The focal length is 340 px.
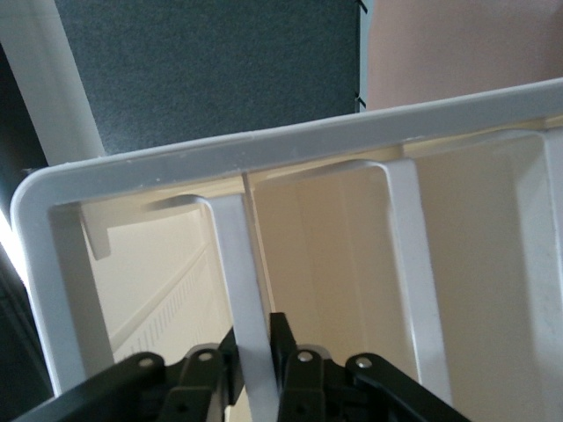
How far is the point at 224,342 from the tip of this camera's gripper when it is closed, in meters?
0.038

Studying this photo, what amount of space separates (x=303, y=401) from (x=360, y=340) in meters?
0.118

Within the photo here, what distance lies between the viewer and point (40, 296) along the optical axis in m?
0.114

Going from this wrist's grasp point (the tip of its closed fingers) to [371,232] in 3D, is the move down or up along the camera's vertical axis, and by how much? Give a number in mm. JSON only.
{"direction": "up", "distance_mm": 54}

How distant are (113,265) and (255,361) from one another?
0.279 feet

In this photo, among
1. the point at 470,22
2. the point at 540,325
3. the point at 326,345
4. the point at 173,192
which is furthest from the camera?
the point at 470,22

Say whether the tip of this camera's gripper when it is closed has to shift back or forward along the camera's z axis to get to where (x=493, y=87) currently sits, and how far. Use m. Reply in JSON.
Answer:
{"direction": "forward", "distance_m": 0.124}

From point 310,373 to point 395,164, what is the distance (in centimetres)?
8.1

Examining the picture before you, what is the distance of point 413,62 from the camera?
40.8 cm

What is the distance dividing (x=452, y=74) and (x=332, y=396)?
1.124 ft

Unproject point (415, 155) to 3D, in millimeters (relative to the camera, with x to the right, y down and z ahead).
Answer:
(55, -25, 143)

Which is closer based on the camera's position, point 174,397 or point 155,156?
point 174,397

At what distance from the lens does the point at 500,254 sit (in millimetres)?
174

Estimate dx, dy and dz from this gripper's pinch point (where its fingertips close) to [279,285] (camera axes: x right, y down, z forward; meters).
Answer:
(0.007, -0.019, 0.047)

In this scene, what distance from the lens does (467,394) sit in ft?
0.600

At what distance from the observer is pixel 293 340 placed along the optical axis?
133mm

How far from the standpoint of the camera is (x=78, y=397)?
95mm

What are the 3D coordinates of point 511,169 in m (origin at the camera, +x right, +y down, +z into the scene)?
(0.105, -0.021, 0.156)

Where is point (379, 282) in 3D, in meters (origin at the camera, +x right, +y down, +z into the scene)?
(0.045, 0.032, 0.162)

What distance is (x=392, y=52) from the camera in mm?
455

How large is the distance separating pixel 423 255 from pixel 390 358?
6.4 centimetres

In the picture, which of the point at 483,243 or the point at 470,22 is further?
the point at 470,22

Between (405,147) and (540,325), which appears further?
(540,325)

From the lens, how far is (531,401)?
7.00 inches

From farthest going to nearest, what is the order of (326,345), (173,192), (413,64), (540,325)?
1. (413,64)
2. (326,345)
3. (540,325)
4. (173,192)

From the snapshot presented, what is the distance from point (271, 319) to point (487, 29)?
304 mm

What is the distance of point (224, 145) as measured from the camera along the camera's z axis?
120mm
